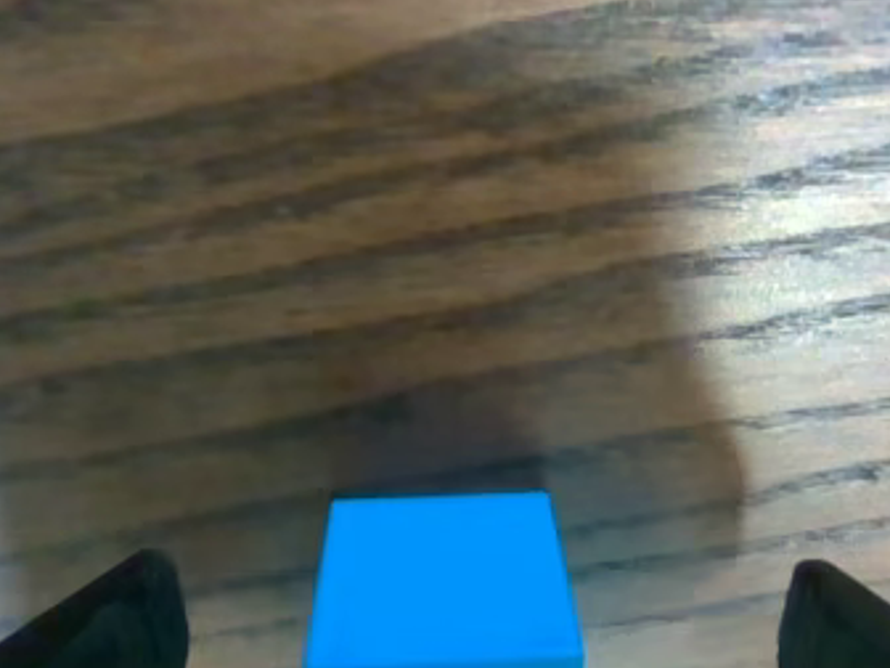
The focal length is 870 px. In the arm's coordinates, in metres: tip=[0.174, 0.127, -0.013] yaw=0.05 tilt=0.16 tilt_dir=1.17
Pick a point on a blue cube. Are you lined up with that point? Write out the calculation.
Blue cube: at (441, 629)
Where the gripper would land: (480, 604)
Error right in the image ~ -0.005 m
Error up in the image ~ 0.012 m, ignoring height (the point only appears below the landing spot because of the viewpoint)
Image right, in the arm's axes = (cos(yaw), sin(yaw)) = (cos(0.05), sin(0.05)) = (0.999, 0.050)
Image up, in the arm's axes = (-sin(yaw), cos(yaw)) = (-0.050, 0.999)
Move = error right * image right + error up * image up = -0.005 * (0.999, 0.050) + 0.012 * (-0.050, 0.999) = (-0.006, 0.012) m
Goal = tip + move = (0.174, 0.127) + (-0.006, 0.012) = (0.168, 0.139) m
Length of the move = sqrt((-0.006)**2 + 0.012**2) = 0.013 m
Lined up (within 0.02 m)? 0.013 < 0.02, so yes
